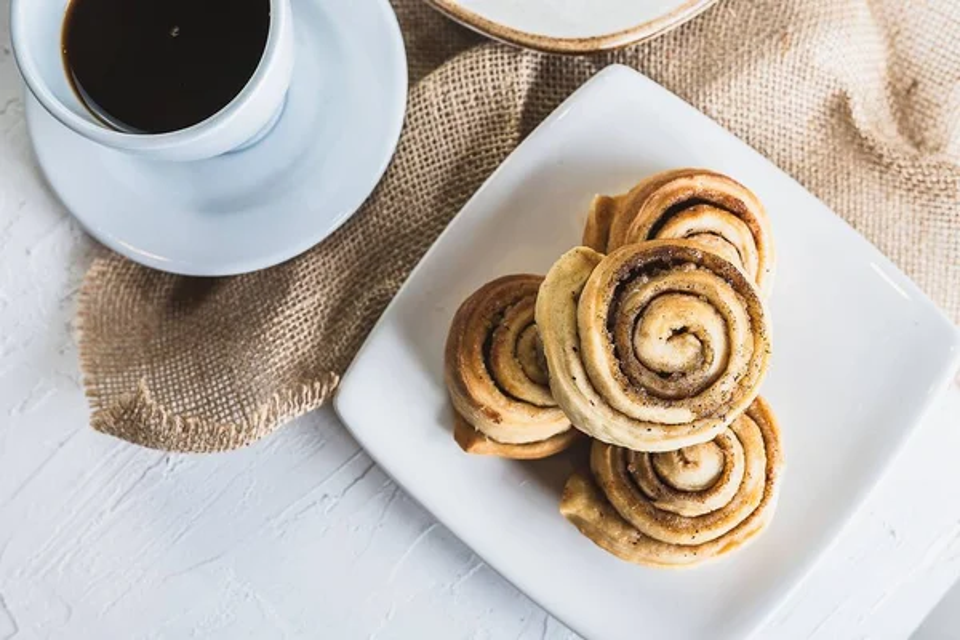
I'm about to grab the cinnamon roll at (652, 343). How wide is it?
~81 mm

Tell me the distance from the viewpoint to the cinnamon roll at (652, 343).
~510 mm

